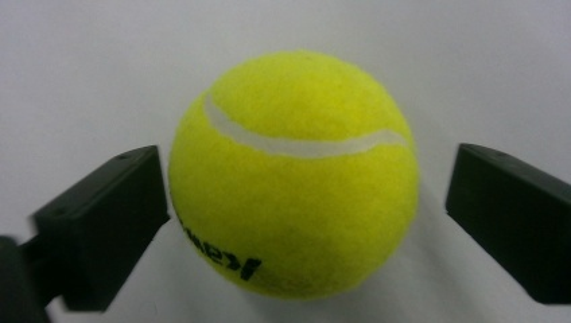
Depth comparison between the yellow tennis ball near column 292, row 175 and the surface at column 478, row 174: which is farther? the surface at column 478, row 174
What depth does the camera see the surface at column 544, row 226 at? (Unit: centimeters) about 6.2 centimeters
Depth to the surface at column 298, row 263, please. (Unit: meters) about 0.061 meters
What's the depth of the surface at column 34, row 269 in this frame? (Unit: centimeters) about 5.4 centimeters
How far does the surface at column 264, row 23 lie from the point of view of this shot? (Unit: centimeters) about 12.1 centimeters
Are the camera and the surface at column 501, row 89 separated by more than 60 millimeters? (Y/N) Y
